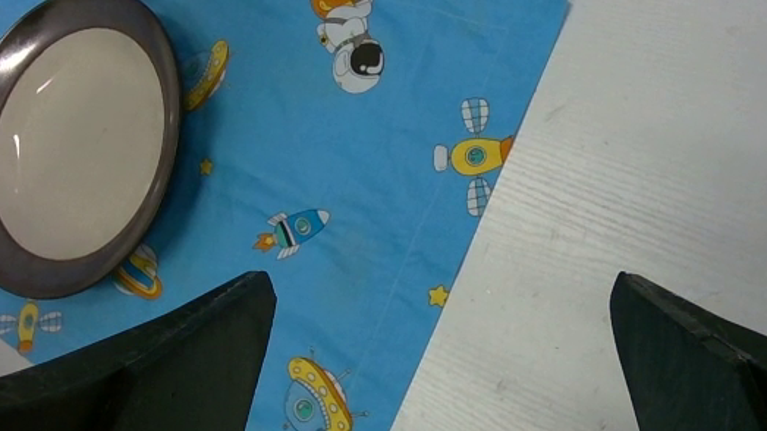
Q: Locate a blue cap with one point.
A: no blue cap in view
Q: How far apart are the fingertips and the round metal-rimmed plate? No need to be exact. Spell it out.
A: thirty-nine centimetres
